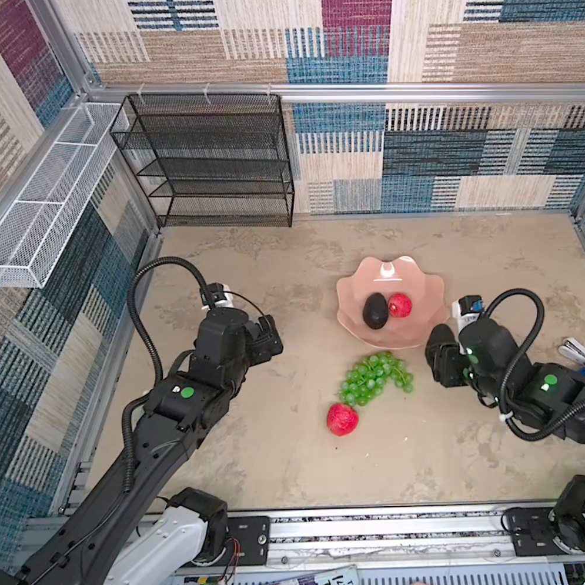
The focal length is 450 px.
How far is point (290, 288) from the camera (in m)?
1.09
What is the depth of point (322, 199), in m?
1.23
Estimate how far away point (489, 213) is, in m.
1.28
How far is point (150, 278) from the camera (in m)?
1.12
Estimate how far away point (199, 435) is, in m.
0.55
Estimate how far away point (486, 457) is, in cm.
83.5
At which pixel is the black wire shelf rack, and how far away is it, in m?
(198, 165), 1.141 m
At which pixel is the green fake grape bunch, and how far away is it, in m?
(367, 378), 0.888 m
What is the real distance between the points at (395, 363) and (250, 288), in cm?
41.1
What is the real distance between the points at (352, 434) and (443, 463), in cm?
17.7
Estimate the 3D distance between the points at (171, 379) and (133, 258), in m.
0.72
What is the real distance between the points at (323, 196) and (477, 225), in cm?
42.9
